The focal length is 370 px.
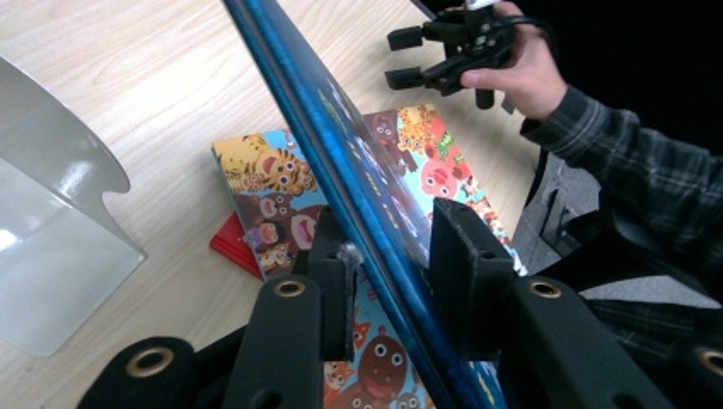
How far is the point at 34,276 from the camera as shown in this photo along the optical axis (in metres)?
0.245

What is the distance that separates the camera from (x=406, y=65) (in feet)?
1.596

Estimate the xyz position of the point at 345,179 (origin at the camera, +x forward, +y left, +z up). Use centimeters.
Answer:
(8.7, 0.4, 0.6)

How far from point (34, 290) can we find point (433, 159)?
35.1 centimetres

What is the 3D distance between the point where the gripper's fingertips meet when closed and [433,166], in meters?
0.297

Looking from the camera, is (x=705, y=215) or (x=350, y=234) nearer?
(x=350, y=234)

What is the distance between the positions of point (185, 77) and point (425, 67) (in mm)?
305

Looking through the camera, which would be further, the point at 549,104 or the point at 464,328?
the point at 549,104

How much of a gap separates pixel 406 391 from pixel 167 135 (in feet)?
0.954

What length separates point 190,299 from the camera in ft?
0.920

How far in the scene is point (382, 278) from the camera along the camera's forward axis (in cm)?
8.2

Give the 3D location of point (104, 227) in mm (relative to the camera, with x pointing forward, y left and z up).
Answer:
(272, 190, -17)

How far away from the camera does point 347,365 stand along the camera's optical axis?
0.277m

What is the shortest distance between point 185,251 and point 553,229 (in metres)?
1.474

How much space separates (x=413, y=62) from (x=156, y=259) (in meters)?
0.390

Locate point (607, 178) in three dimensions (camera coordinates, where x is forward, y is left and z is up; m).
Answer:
(0.430, -0.289, 0.031)

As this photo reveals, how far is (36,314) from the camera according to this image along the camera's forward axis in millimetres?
239

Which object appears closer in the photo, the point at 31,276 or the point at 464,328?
the point at 464,328

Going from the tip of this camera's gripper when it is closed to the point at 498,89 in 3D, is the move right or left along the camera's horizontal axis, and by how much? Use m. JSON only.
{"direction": "right", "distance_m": 0.138}

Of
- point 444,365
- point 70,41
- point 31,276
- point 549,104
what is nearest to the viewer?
point 444,365

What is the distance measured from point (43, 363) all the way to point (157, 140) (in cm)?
17.7

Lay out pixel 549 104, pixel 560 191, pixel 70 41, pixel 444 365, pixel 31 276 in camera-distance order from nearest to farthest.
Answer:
pixel 444 365 < pixel 31 276 < pixel 70 41 < pixel 549 104 < pixel 560 191

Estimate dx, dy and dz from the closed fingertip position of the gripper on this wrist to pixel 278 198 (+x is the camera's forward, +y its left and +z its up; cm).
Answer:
(19.4, 7.8, 1.3)

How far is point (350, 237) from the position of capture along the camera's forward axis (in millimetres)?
85

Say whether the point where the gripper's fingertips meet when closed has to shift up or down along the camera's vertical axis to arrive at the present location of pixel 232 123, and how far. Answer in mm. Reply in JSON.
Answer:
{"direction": "up", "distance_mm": 84}

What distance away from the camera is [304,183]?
32.3cm

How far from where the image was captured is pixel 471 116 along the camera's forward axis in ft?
1.654
